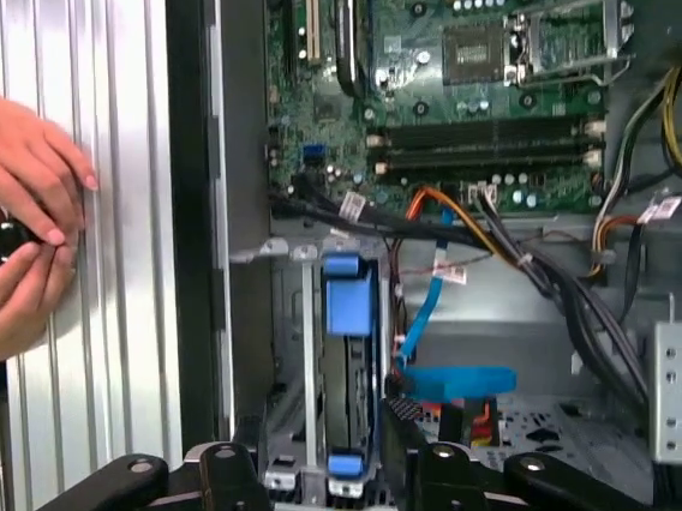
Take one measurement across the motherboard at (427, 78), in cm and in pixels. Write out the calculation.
Physical size ≈ 24.4 cm
Endpoints: (267, 78), (608, 78)
Apparent size = 608 − 267 = 341 px
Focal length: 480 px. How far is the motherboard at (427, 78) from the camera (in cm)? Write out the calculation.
Distance from the camera = focal length × physical size / apparent size = 480 × 24.4 / 341 = 34.3 cm
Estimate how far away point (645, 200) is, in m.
0.329
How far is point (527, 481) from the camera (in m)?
0.104
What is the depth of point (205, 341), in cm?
23.7
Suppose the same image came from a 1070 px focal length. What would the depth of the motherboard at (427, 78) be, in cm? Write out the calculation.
Distance from the camera = focal length × physical size / apparent size = 1070 × 24.4 / 341 = 76.6 cm
